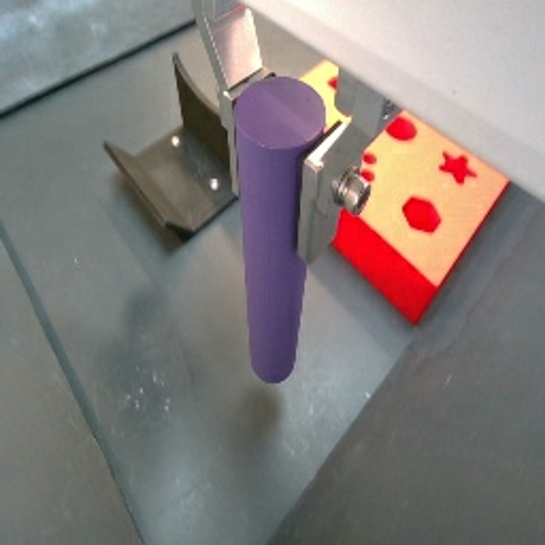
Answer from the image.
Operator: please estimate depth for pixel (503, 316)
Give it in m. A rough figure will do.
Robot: 0.25 metres
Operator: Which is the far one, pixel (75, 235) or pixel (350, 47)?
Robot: pixel (75, 235)
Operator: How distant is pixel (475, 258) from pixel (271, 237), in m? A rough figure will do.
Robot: 0.28 metres
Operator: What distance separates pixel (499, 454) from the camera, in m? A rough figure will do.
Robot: 0.18 metres
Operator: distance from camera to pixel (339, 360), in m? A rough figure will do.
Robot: 0.29 metres
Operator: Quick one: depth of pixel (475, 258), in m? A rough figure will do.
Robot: 0.32 metres
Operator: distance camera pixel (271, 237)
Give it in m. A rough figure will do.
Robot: 0.14 metres
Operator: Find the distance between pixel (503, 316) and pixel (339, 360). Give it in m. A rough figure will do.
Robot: 0.13 metres
